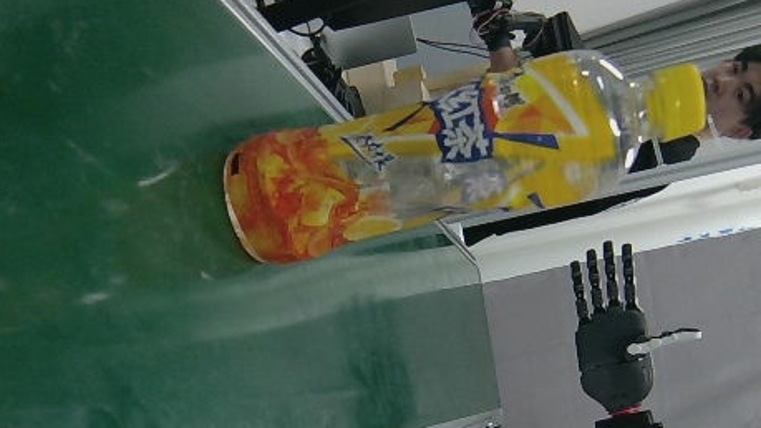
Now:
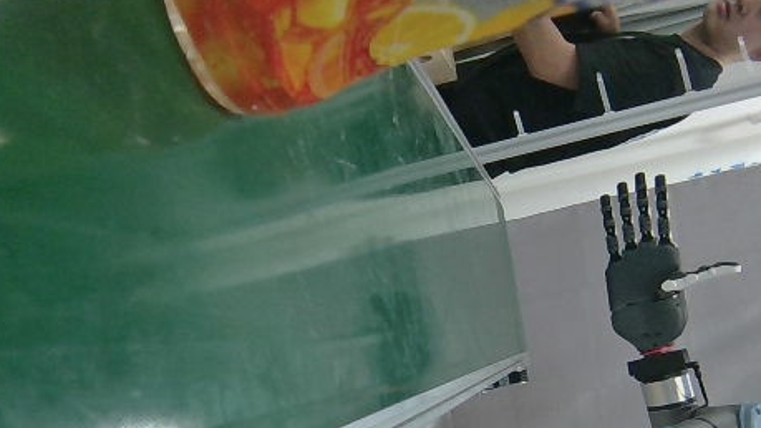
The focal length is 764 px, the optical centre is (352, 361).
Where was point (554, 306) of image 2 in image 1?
[533, 365]
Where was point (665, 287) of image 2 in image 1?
[630, 351]
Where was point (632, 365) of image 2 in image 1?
[599, 425]
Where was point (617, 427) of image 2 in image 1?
out of view
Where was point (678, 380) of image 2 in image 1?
out of view
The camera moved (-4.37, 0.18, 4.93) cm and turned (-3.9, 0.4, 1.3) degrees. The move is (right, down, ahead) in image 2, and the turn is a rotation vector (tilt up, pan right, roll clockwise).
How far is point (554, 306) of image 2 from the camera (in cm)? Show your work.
In image 1: (533, 365)
Lens distortion: small
Without the rotation = (533, 365) rotated by (3.9, -0.4, -1.3) degrees = (527, 309)
Shift in x = 527 − 554 = -27 px
Pixels from centre = 527 − 352 = 175 px
Depth = (focal length × move right − pixels from centre × move ahead) / shift = (764 × (-4.37) − 175 × 4.93) / (-27) = (-3338.68 − 862.75) / (-27) = -4201.43 / (-27) = 155.6 cm
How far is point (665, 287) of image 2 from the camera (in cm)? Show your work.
In image 1: (630, 351)
Lens distortion: small
Without the rotation = (630, 351) rotated by (3.9, -0.4, -1.3) degrees = (624, 293)
Shift in x = 624 − 665 = -41 px
Pixels from centre = 624 − 352 = 272 px
Depth = (focal length × move right − pixels from centre × move ahead) / shift = (764 × (-4.37) − 272 × 4.93) / (-41) = (-3338.68 − 1340.96) / (-41) = -4679.64 / (-41) = 114.1 cm
